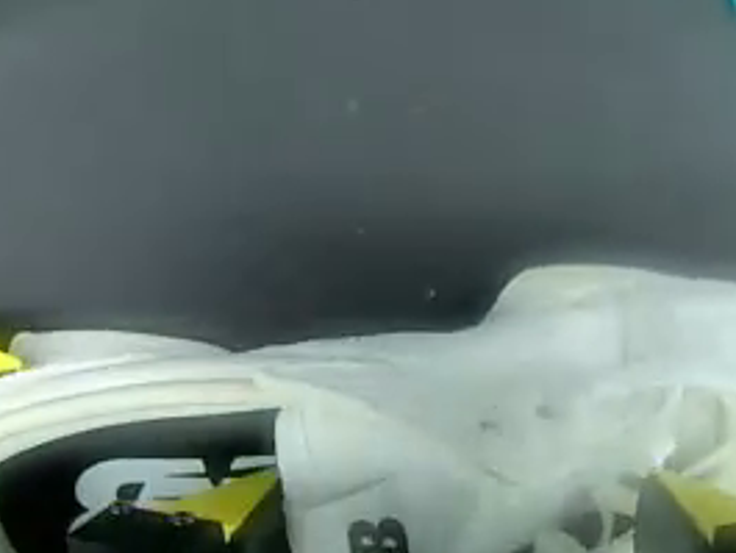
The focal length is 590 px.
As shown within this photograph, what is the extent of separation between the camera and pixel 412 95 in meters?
0.191

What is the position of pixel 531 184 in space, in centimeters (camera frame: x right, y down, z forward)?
(5.8, -3.3, 20.1)

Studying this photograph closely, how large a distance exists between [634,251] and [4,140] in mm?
230

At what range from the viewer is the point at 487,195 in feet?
0.646

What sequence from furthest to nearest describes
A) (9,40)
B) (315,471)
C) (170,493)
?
(9,40), (170,493), (315,471)

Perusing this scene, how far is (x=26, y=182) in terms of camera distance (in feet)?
0.533

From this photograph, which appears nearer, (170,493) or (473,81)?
(170,493)

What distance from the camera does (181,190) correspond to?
0.571ft

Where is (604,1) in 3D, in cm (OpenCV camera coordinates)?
(9.4, -11.5, 21.0)

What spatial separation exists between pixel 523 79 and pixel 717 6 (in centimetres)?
12.8

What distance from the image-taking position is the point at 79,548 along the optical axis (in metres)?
0.072

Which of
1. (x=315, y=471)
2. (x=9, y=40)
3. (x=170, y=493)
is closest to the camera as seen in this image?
(x=315, y=471)

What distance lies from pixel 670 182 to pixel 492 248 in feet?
0.289

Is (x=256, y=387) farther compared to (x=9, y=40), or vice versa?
(x=9, y=40)

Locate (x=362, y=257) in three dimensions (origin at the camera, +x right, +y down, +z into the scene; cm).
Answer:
(-0.2, -0.6, 18.7)

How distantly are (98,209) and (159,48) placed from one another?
5.4 cm

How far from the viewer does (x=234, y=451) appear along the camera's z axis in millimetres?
131

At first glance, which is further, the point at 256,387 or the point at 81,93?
the point at 81,93

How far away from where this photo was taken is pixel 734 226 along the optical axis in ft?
0.734

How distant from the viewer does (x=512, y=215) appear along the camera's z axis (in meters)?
0.199

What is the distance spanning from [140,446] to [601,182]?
179 millimetres

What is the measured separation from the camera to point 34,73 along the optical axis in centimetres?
16.3

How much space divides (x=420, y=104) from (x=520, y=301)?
0.243ft
